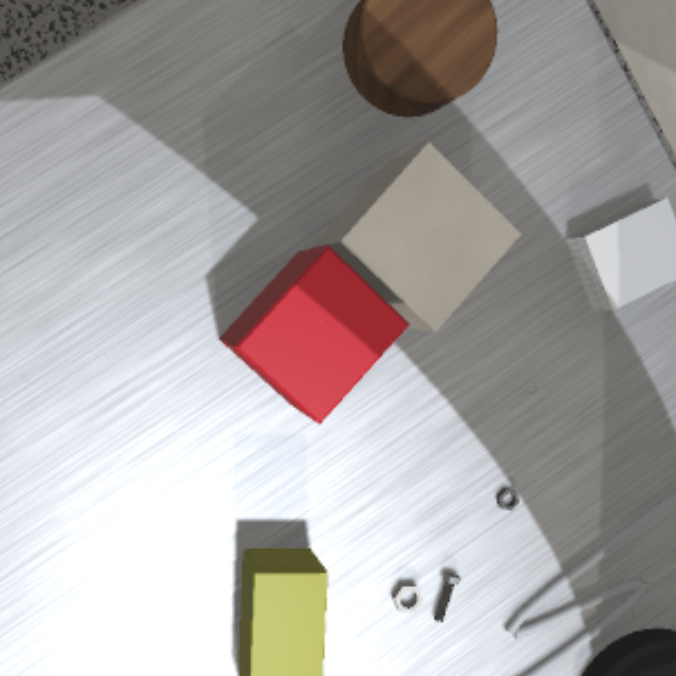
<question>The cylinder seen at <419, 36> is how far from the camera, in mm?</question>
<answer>433</answer>
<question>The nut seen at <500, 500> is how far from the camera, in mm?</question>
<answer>486</answer>
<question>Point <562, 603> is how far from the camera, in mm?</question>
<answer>502</answer>
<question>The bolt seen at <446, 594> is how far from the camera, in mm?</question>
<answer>482</answer>
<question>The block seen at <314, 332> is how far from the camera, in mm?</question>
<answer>396</answer>
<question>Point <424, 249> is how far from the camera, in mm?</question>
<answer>412</answer>
